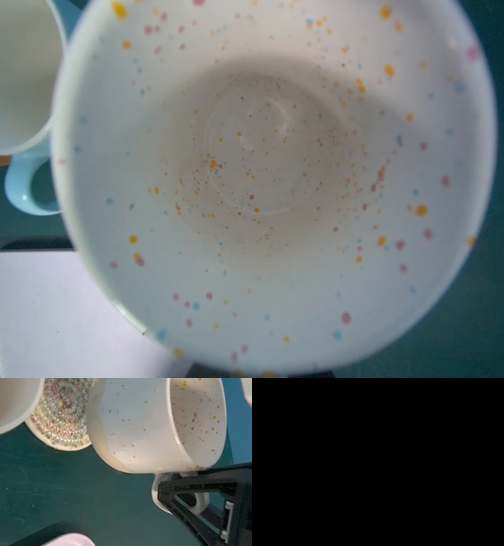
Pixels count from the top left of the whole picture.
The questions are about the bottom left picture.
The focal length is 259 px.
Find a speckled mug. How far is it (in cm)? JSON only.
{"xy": [138, 414], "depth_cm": 18.0}
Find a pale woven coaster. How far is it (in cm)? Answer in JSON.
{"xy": [65, 395], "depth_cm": 27.0}
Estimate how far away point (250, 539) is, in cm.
14.6
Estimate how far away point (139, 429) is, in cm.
18.3
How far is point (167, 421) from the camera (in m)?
0.17
